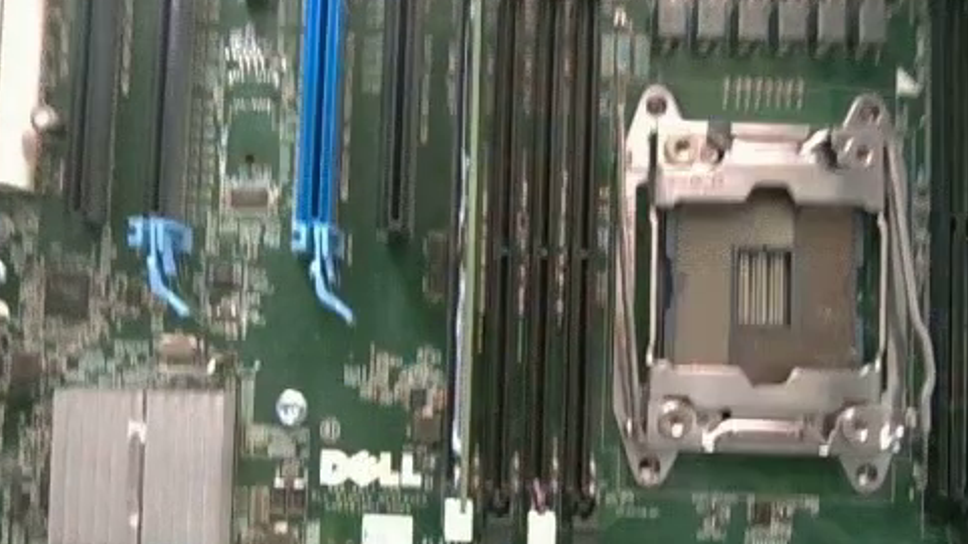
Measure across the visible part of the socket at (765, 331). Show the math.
True size ~ 8.6 cm
Endpoints: (761, 454), (773, 122)
Apparent size = sqrt((773 - 761)**2 + (454 - 122)**2) = 332 px
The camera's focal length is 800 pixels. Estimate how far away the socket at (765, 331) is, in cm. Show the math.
Distance = focal length * true size / apparent size = 800 * 8.6 / 332 = 20.7 cm
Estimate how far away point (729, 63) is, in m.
0.209
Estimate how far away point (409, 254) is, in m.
0.209
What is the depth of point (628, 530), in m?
0.205
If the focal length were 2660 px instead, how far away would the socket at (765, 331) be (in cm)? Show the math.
Distance = focal length * true size / apparent size = 2660 * 8.6 / 332 = 68.9 cm
